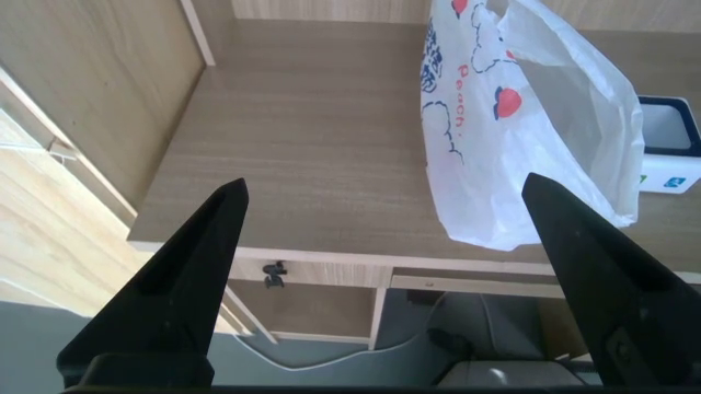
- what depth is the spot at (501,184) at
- 0.335 m or so.
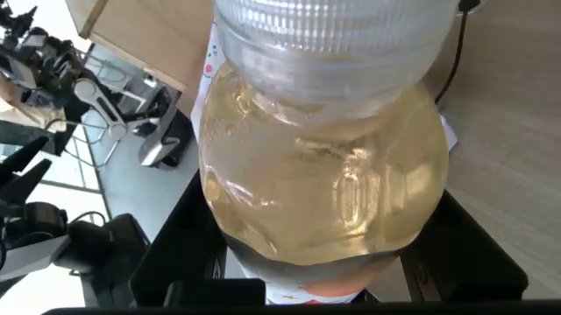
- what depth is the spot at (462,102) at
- 0.357 m or so.
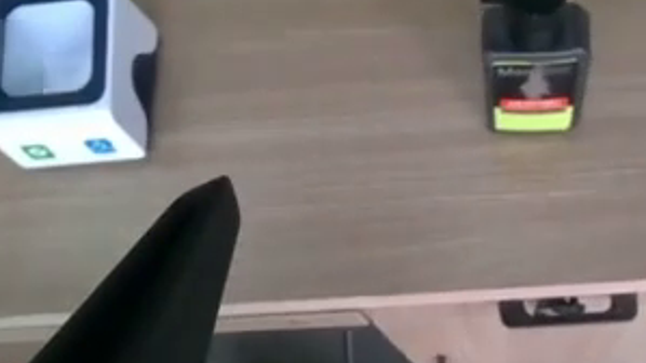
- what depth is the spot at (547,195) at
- 0.465 m or so.
